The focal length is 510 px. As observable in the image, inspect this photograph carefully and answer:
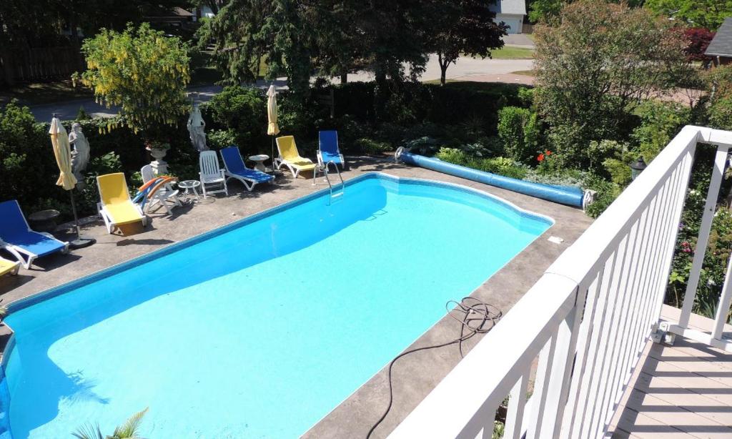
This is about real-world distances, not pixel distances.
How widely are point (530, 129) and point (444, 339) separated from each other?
8.82m

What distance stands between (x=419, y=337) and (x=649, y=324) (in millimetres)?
3906

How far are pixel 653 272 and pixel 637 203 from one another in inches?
42.9

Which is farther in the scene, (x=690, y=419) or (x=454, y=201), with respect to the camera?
(x=454, y=201)

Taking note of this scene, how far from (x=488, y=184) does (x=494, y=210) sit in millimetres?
1044

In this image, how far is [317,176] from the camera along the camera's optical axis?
13523mm

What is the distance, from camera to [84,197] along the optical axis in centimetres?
1056

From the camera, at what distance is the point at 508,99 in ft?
52.7

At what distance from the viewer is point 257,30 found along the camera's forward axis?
1498 centimetres

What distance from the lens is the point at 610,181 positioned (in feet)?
41.0

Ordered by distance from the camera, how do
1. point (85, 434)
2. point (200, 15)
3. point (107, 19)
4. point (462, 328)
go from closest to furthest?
point (85, 434) → point (462, 328) → point (107, 19) → point (200, 15)

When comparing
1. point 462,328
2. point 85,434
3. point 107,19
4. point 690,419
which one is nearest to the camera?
point 690,419

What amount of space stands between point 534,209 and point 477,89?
8.24 meters

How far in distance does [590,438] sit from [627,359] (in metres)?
0.70

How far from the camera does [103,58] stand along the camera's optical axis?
10.3 metres

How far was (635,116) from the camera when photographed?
1257cm

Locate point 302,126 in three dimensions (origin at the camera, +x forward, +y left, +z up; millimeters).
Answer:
(14922, 1860, 2692)

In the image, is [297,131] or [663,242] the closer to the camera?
[663,242]

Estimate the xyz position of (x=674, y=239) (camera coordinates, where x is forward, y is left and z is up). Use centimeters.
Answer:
(299, -179, -12)

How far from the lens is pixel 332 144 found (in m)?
14.4

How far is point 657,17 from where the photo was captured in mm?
12289

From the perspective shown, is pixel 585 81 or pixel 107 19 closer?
pixel 585 81

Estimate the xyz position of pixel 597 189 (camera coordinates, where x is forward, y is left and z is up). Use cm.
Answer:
(1179, -531, 70)
